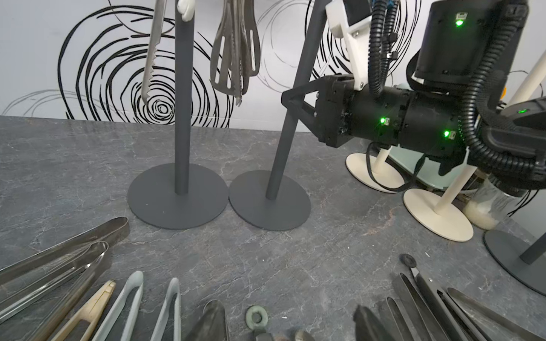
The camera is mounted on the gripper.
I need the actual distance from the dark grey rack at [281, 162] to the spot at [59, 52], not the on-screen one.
About 420 mm.
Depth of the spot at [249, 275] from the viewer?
310 mm, roughly.
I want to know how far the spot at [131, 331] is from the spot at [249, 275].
Approximately 127 mm.
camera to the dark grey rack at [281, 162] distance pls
Looks like 388 mm.
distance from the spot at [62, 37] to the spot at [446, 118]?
roughly 577 mm
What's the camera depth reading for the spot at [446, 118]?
Maybe 220 mm.
